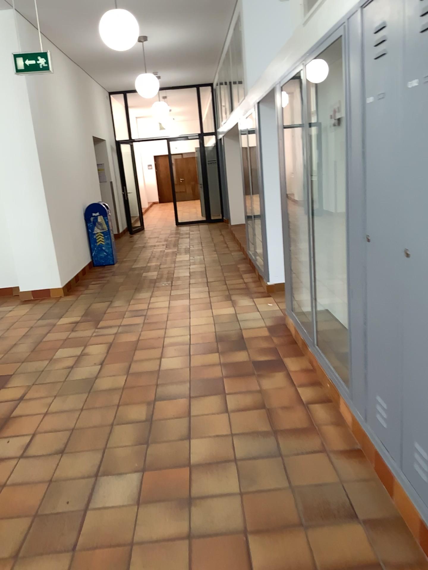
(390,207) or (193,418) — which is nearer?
(390,207)

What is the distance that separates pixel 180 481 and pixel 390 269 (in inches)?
58.2

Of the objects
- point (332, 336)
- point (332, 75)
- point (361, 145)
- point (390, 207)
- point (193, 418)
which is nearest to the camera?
point (390, 207)

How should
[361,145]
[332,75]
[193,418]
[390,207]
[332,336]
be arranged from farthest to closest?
1. [332,336]
2. [332,75]
3. [193,418]
4. [361,145]
5. [390,207]

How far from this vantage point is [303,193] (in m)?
4.09

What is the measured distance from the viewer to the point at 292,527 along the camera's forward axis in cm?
206

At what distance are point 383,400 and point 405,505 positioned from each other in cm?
44

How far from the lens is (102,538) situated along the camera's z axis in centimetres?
209

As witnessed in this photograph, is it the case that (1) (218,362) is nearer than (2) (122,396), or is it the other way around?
(2) (122,396)

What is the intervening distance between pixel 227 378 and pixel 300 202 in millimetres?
1652

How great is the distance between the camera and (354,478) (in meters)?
2.34

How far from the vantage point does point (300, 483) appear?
2340 mm

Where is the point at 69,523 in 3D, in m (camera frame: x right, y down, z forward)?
(-0.67, 1.14, 2.20)

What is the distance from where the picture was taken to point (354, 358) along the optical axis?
2600mm

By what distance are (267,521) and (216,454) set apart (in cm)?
57

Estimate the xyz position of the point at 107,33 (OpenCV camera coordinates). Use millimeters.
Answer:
(-1059, -2454, 4742)

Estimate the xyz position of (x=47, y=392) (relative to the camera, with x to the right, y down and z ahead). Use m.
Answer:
(-1.25, 0.85, 3.58)

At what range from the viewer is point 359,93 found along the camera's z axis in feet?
6.98

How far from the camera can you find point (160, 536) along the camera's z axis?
2.08 m

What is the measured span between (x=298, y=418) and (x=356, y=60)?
6.59 ft

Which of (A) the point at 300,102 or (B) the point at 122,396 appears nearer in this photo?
(B) the point at 122,396

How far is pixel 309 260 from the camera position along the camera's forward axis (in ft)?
14.5

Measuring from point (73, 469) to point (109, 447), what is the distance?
245 mm
